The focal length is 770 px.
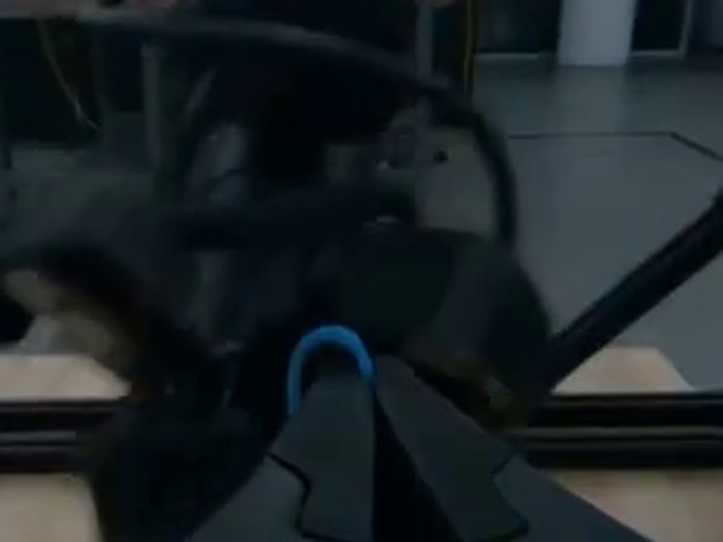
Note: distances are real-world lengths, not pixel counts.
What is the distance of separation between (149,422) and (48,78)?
3925 millimetres

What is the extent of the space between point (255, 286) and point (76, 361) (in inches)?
21.88

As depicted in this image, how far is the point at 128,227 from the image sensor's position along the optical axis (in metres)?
0.148

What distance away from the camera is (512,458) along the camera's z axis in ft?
0.250

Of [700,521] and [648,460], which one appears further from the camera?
[648,460]

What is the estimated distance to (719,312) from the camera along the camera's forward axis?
2.504m

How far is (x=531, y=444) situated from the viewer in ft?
1.853

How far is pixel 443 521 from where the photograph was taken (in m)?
0.069

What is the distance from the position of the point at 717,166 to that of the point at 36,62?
3.475 meters

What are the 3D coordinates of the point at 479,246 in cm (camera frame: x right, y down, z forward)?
(3.0, -0.6, 19.8)

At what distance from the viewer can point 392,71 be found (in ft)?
0.663

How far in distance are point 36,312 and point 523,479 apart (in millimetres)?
126

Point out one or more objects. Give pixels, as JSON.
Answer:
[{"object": "single blue rubber band", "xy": [330, 354]}]

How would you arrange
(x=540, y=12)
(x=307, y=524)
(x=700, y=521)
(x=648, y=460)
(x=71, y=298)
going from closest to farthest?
(x=307, y=524)
(x=71, y=298)
(x=700, y=521)
(x=648, y=460)
(x=540, y=12)

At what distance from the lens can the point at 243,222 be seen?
205mm

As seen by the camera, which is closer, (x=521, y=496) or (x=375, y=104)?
(x=521, y=496)

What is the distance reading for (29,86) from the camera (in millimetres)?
3661

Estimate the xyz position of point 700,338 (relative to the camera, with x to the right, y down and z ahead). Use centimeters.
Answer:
(100.1, 19.9, 233.5)
